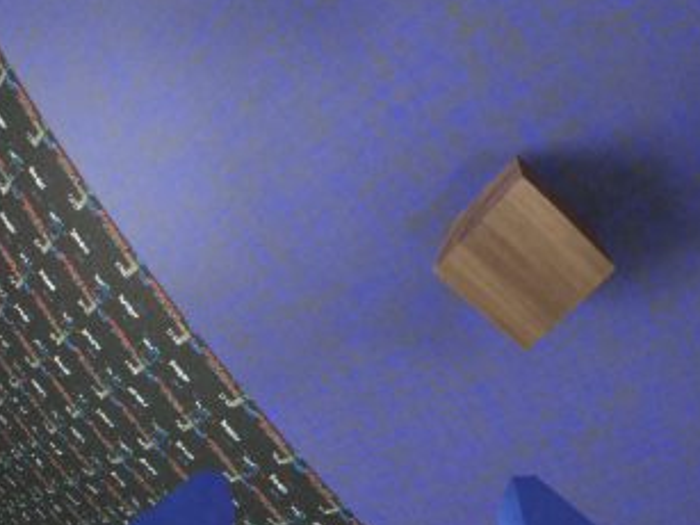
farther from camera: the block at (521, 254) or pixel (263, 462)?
Pixel (263, 462).
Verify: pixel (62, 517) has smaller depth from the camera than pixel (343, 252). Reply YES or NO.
NO.
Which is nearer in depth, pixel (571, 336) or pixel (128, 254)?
Pixel (571, 336).
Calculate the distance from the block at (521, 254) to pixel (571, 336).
Roughly 7.1 cm.
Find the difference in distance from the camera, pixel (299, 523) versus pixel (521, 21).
Roughly 116.5 cm.
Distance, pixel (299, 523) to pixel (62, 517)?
Roughly 123.2 cm.
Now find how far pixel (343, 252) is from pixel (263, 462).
Roughly 119.0 cm.
